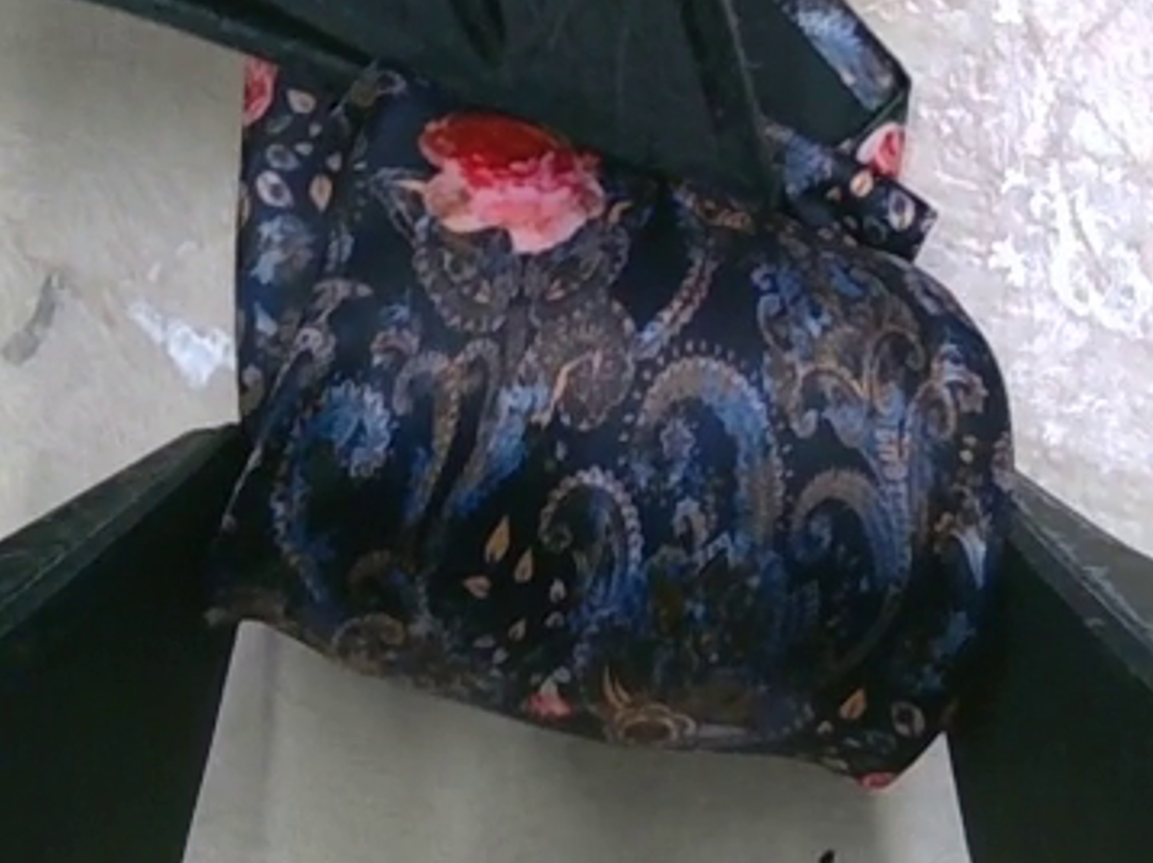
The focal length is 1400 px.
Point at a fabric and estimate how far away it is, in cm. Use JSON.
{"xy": [626, 413], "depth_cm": 12.0}
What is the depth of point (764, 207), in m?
0.15
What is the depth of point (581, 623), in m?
0.12
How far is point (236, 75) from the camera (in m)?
0.17
